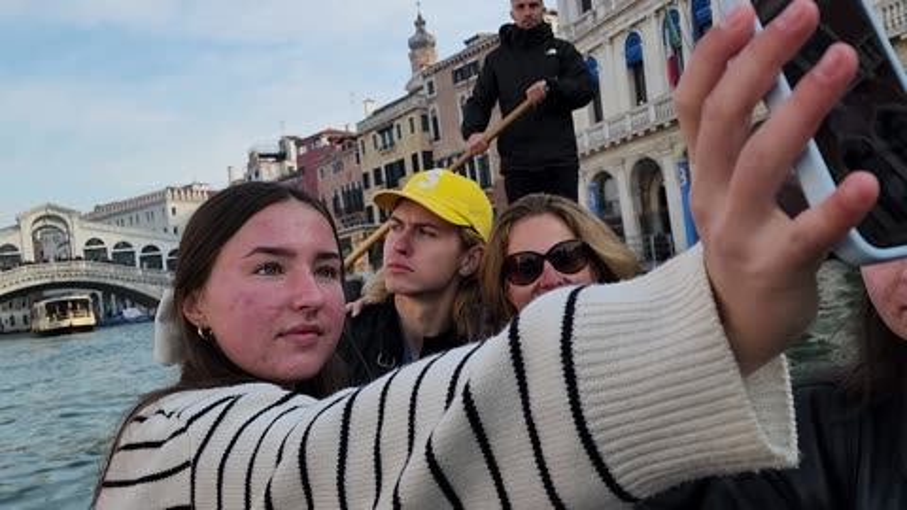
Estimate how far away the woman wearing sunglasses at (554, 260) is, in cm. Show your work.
Edge pixels: (485, 323), (639, 262)
Actual span ~ 28.6 cm
Apparent span = sqrt((639 - 485)**2 + (323 - 262)**2) = 166 px
Focal length ~ 900 px
Depth = focal length * actual span / apparent span = 900 * 28.6 / 166 = 155.1 cm
